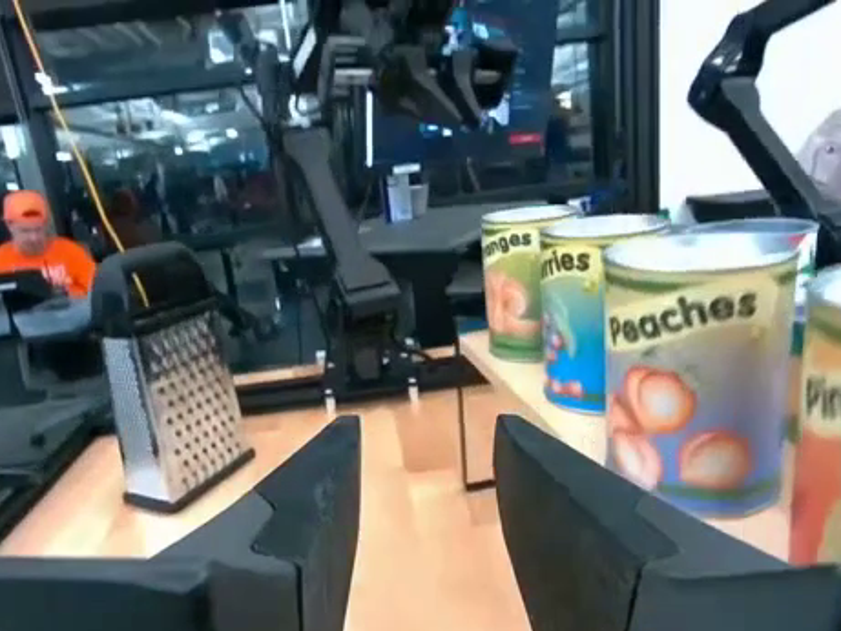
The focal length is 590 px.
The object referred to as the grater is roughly 24.8 centimeters long.
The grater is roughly 11.5 centimeters across.
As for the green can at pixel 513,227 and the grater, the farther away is the grater.
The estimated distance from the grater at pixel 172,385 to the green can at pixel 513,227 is 35.3 centimeters.
